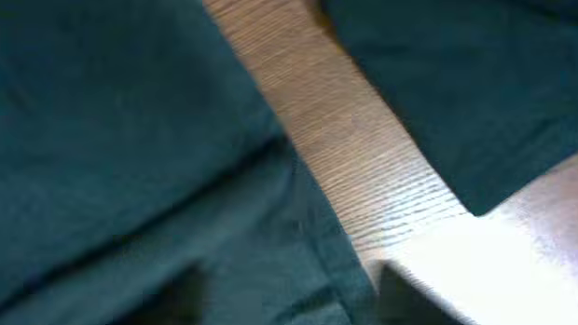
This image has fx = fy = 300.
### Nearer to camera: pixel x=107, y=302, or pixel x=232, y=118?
The closer one is pixel x=232, y=118.

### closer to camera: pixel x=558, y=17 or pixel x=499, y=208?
Pixel x=558, y=17 is in front.

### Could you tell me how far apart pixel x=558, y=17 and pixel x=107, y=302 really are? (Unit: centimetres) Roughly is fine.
Roughly 35cm.

